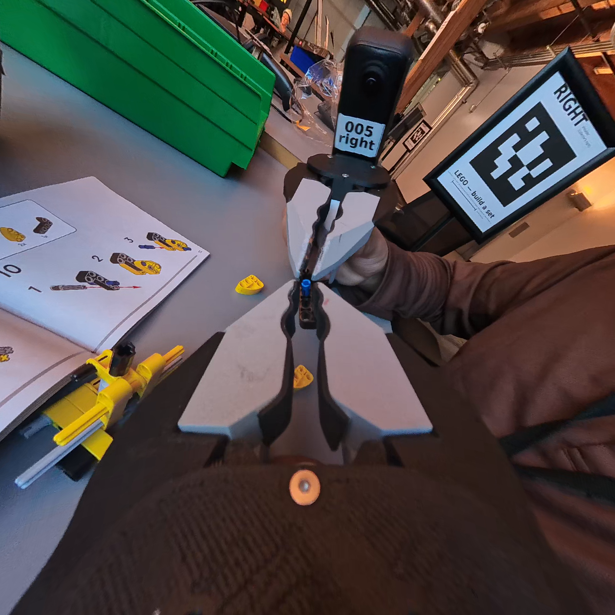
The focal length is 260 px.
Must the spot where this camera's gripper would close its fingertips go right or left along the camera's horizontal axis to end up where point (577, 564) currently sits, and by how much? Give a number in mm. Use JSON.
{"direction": "right", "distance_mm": 158}

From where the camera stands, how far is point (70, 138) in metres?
0.214

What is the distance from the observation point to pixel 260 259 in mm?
268

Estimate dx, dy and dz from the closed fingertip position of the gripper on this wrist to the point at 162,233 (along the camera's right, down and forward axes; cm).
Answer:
(-11.7, -4.5, 5.7)

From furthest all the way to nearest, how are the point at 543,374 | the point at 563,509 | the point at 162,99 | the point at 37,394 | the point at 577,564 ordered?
the point at 162,99 → the point at 543,374 → the point at 563,509 → the point at 577,564 → the point at 37,394

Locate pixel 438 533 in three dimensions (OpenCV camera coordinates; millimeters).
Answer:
(22, 39, 44)

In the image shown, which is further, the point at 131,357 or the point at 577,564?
the point at 577,564

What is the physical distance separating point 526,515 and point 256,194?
0.375 m

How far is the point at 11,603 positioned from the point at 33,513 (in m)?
0.023

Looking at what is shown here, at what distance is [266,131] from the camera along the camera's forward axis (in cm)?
46.5

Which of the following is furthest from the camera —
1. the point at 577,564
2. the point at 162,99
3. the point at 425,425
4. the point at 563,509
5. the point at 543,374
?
the point at 162,99

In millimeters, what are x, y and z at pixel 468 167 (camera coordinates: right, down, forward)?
(394, -341, 630)

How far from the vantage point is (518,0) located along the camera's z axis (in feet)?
12.676

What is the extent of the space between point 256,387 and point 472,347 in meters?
0.308

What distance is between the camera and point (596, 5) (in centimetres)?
297.4

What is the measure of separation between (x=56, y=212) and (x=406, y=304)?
1.170 ft

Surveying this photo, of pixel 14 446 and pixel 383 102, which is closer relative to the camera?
pixel 14 446

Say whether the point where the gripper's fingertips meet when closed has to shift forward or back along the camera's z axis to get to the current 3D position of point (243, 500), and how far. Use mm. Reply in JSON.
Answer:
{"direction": "back", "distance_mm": 104}

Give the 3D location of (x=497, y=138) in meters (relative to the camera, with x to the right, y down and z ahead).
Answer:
(0.433, -0.385, 0.588)

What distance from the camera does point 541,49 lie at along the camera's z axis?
12.016 ft

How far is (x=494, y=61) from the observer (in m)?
4.659

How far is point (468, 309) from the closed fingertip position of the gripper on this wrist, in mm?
315

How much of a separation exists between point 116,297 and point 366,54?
0.224 metres

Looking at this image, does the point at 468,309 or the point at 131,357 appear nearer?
the point at 131,357

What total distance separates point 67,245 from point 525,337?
38.7 centimetres

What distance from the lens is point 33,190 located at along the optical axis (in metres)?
0.164

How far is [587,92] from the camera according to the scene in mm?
513
